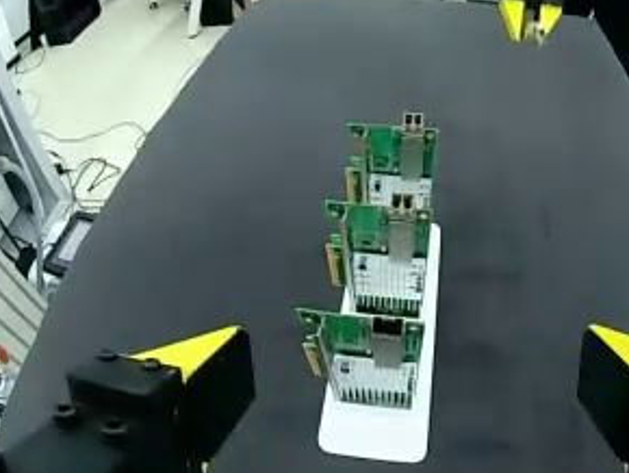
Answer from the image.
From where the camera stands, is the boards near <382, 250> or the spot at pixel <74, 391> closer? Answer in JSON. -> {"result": "spot at pixel <74, 391>"}
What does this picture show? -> It shows a row of three green circuit cards standing on a white holder on a dark table, with black and yellow robot grippers around the edges of the view.
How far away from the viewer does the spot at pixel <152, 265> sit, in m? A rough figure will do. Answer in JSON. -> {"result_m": 0.45}
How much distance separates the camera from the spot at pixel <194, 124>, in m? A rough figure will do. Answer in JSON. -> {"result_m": 0.59}
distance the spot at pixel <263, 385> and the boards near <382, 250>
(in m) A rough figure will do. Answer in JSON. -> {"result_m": 0.16}
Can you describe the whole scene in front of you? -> Three green circuit cards with metal heatsinks stand in a row on a white holder, which rests on a dark table. Black and yellow gripper jaws show at the lower left and right, and another yellow-tipped gripper is at the top right. Beyond the table on the left is a pale floor with cables and some equipment.
